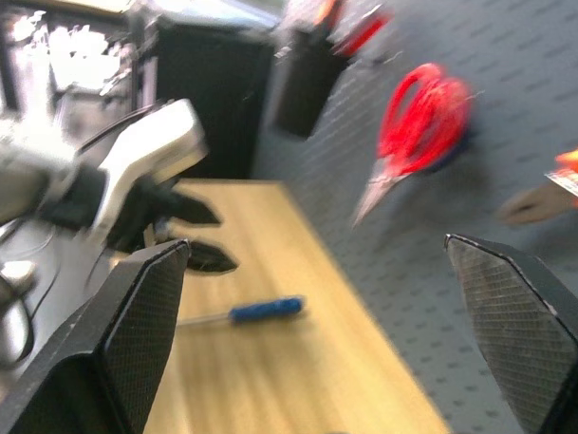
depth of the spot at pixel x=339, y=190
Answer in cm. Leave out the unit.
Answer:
49.4
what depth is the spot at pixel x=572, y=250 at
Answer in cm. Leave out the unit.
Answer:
25.0
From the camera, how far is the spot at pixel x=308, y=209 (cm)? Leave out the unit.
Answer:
56.7
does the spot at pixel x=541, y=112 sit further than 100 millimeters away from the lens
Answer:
Yes
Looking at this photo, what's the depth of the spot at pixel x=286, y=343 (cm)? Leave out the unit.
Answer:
39.6
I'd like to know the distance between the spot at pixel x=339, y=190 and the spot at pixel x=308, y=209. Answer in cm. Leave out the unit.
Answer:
8.5
